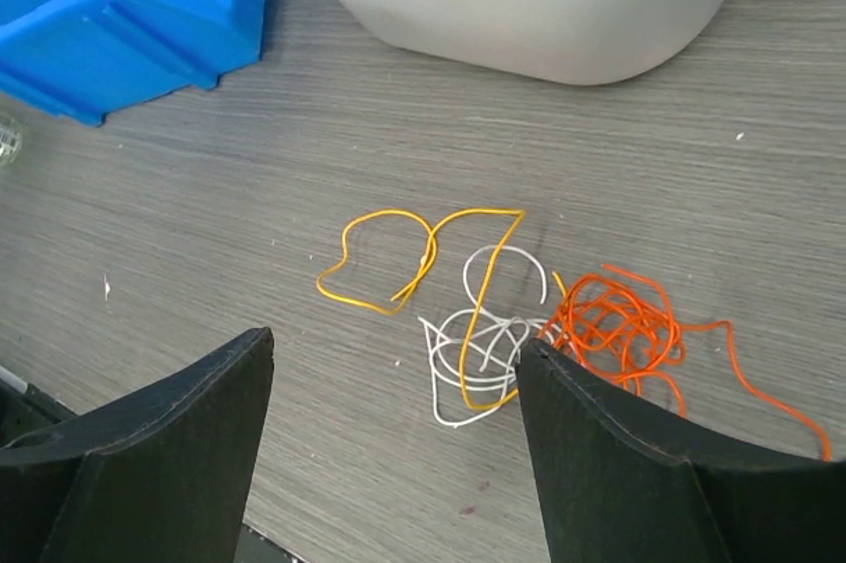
Q1. Report the distance the blue bin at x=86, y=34 lies ahead of the fingertips along the gripper's heading. Answer in a sentence.
A1. The axial distance from the jaws to the blue bin is 28.0 centimetres.

Q2. Align with the blue bin: left or right? Answer in a sentence.
A2. To line up with the blue bin, the gripper must shift left.

